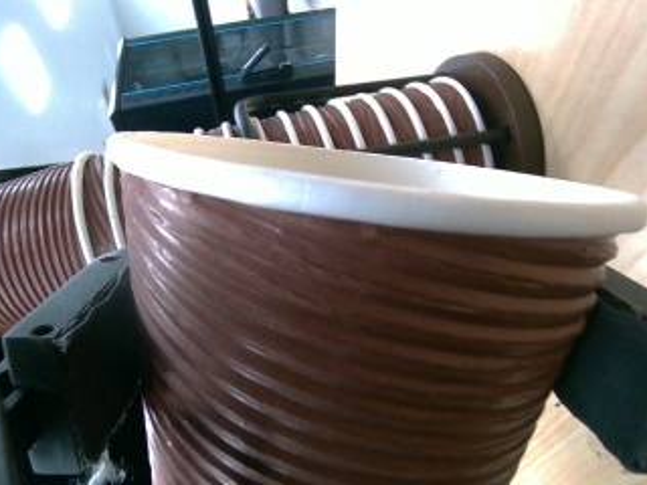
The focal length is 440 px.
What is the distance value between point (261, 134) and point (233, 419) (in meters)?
0.162

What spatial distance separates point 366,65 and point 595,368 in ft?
1.214

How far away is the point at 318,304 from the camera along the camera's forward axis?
2.10 inches

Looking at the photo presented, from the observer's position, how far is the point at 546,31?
18.3 centimetres

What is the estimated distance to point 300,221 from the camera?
0.165 feet

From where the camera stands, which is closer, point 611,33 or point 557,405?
point 611,33

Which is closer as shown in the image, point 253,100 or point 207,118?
point 253,100

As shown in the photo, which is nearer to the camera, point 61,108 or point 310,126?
point 310,126

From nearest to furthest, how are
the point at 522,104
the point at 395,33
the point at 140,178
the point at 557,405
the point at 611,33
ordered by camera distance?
the point at 140,178
the point at 611,33
the point at 522,104
the point at 557,405
the point at 395,33

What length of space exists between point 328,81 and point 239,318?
5.167ft

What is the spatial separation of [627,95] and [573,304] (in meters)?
0.127

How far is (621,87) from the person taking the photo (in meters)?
0.156

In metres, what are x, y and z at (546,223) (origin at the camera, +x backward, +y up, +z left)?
(-0.053, 0.002, -0.026)

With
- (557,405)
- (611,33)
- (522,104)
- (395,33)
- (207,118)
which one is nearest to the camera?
(611,33)

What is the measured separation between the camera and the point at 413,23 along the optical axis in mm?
295

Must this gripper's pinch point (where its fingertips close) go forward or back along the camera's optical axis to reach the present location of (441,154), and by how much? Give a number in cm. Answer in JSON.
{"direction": "forward", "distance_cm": 8.9}

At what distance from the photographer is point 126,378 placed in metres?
0.078

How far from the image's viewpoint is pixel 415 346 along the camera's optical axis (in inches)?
2.20

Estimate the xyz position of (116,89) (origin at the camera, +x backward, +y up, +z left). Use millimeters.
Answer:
(-1413, 504, 685)

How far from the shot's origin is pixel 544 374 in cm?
6.8

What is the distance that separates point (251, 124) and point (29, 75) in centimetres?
339.2

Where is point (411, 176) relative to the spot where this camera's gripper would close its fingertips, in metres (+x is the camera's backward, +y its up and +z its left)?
(-0.025, 0.027, -0.024)

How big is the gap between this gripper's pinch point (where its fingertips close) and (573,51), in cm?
13.6

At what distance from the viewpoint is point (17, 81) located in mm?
2706

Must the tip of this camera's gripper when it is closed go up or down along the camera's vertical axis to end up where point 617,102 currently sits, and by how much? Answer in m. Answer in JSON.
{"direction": "up", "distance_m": 0.056}

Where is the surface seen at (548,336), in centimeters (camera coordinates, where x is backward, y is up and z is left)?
(-6.4, -1.3, -3.2)

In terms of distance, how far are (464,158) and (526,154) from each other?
2.6 centimetres
